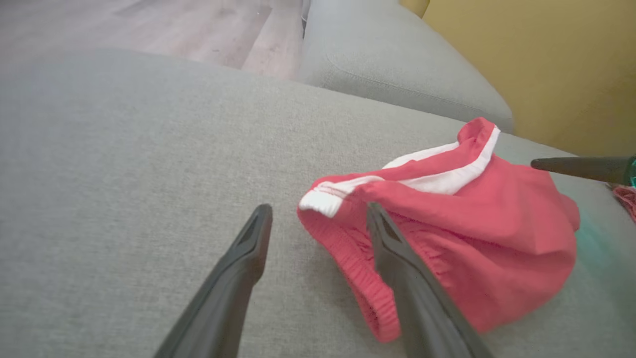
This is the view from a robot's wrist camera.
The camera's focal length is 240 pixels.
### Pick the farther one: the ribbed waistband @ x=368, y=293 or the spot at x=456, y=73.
That's the spot at x=456, y=73.

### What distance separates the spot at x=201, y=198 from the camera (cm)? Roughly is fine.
The camera is 18 cm from the spot at x=201, y=198.

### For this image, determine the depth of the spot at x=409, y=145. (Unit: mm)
Roughly 287 mm from the viewpoint.

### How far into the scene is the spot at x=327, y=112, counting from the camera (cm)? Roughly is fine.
Depth: 30 cm.

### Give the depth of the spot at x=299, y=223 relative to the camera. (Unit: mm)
About 180 mm from the camera.

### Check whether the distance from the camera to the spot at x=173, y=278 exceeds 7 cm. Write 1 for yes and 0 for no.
1

